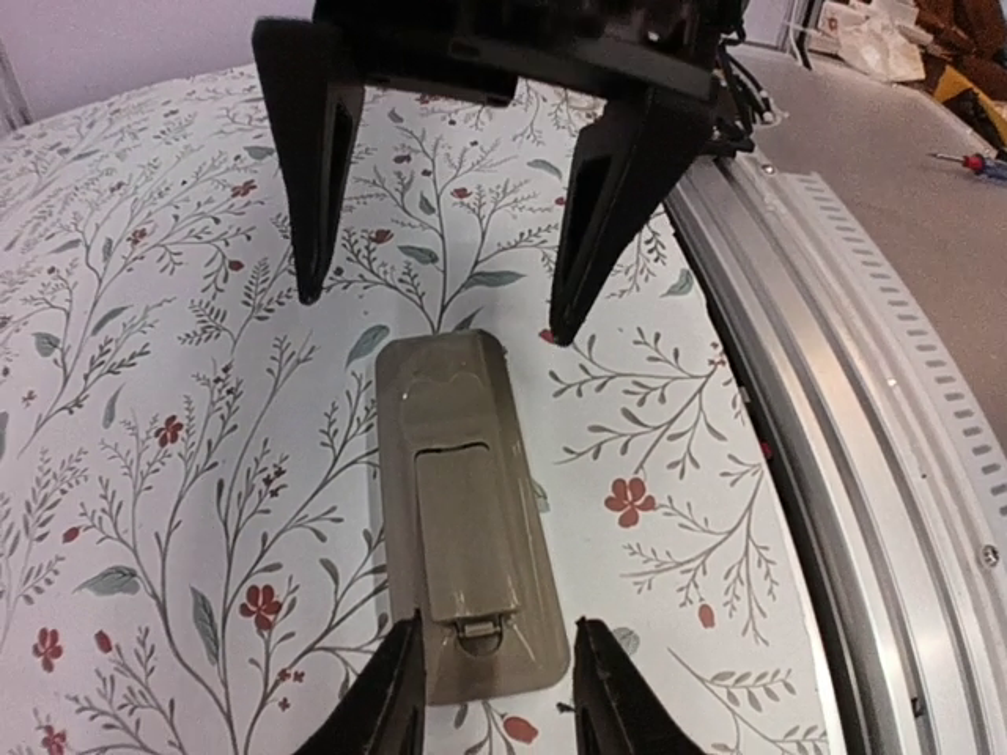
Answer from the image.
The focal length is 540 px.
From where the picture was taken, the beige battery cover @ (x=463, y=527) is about 0.149m away.
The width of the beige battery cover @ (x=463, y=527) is 0.046m.
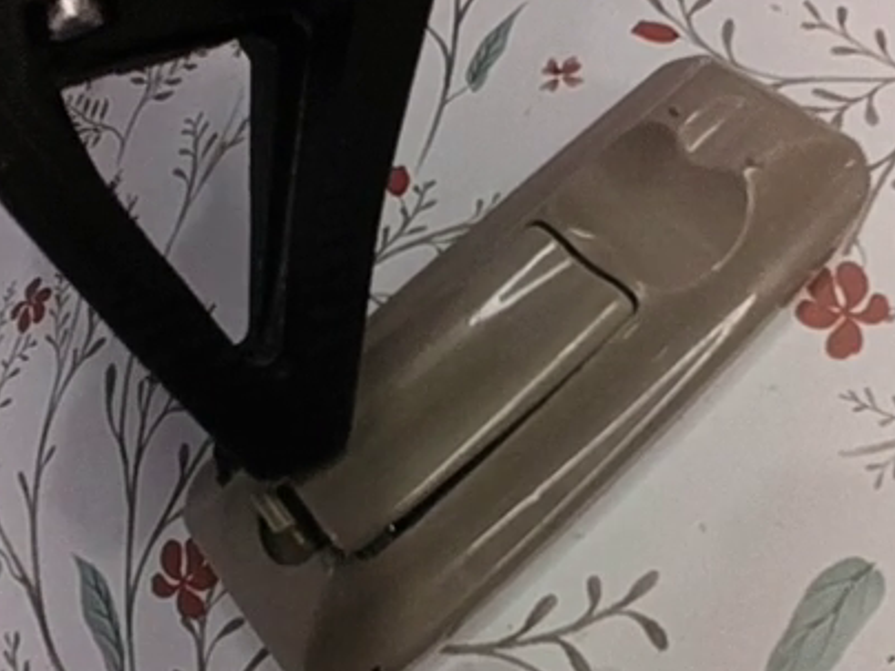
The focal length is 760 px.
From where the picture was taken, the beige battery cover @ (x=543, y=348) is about 0.109m away.
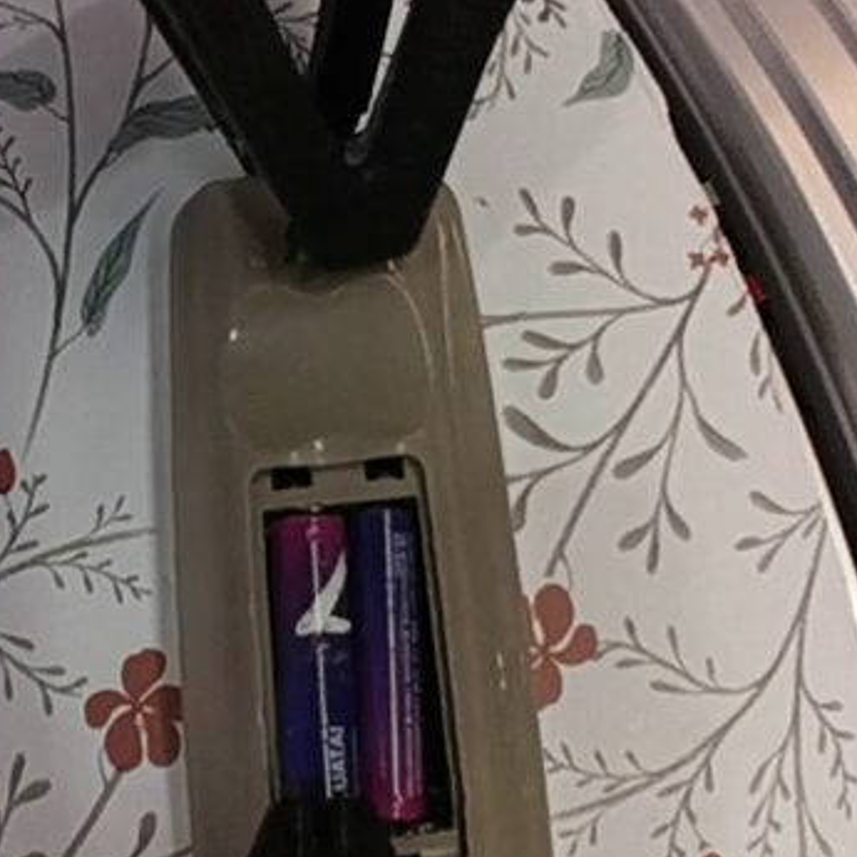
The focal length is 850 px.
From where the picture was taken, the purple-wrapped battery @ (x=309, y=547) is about 0.111m away.
